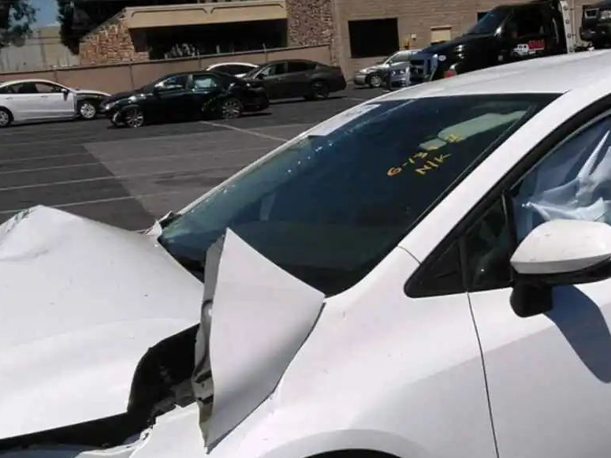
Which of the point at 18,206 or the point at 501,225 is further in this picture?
the point at 18,206

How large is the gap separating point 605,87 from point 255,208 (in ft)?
4.31

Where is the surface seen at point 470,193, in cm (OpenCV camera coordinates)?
(49, -11, 324)

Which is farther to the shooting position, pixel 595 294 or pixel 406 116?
pixel 406 116

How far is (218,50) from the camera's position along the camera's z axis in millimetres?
61660

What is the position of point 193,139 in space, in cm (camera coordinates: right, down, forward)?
(-253, -203, 2598)

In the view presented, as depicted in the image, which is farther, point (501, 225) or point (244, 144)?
point (244, 144)

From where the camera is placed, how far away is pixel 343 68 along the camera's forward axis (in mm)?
50415

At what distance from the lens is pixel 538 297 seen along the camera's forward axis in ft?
10.2

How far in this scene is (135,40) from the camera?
60500 millimetres

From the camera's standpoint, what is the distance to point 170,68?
49.4 meters

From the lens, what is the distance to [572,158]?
3.48m

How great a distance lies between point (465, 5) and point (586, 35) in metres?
24.0

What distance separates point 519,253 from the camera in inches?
120

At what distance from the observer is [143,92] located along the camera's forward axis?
33104 mm

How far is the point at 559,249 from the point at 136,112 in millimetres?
30382

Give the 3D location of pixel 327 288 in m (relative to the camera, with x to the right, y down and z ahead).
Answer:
(0.06, 0.17, 3.12)

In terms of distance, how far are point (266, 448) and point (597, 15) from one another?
2628 cm

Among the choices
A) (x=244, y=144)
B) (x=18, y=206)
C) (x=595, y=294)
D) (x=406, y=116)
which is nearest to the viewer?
(x=595, y=294)

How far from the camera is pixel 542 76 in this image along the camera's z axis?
3941 millimetres

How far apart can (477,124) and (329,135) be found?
33.6 inches

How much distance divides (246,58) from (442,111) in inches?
1825

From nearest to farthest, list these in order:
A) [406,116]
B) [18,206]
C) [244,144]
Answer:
[406,116]
[18,206]
[244,144]
